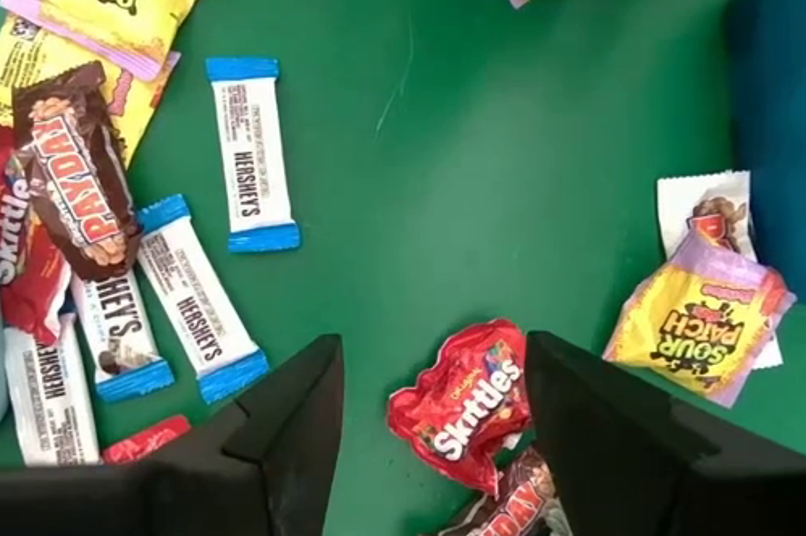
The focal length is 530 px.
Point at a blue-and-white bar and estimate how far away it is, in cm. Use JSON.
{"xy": [251, 154], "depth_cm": 24.9}
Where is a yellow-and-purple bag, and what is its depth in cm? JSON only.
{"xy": [698, 323], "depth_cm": 24.2}
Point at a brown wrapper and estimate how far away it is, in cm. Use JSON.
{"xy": [78, 165], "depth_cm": 21.9}
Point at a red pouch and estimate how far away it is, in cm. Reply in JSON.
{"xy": [467, 402], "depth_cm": 24.3}
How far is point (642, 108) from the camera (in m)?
0.28
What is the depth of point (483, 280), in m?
0.27
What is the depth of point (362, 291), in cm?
26.0
